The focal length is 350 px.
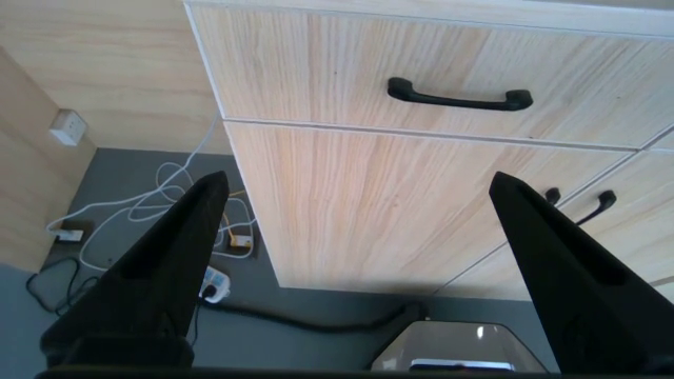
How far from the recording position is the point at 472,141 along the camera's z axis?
36.5 centimetres

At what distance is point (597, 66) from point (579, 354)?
0.276 m

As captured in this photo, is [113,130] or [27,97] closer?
[27,97]

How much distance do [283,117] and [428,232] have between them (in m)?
0.347

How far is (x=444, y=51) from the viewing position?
0.873ft

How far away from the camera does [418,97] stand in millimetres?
290

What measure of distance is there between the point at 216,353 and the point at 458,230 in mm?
720

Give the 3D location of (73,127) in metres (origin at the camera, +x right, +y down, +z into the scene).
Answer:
(-0.767, -0.186, 1.011)

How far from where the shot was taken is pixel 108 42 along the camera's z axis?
81.2 cm

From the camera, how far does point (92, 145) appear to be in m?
1.124

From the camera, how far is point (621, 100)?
0.307 meters

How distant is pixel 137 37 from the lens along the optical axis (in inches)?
31.41

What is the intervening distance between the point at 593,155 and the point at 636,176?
0.086 m

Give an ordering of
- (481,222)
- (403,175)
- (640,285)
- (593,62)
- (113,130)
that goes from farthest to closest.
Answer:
(113,130)
(481,222)
(403,175)
(593,62)
(640,285)

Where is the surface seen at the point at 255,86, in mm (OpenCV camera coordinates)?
(-71, -91, 302)

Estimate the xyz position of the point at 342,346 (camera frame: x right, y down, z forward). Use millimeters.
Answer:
(15, 418, 940)

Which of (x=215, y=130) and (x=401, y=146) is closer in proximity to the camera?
(x=401, y=146)

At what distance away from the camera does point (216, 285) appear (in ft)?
3.186

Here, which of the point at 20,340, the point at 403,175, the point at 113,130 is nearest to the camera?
the point at 403,175

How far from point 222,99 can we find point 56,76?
883 mm

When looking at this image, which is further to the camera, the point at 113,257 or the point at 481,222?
the point at 113,257

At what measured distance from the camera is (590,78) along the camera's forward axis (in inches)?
11.22

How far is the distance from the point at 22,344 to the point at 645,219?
4.462 ft
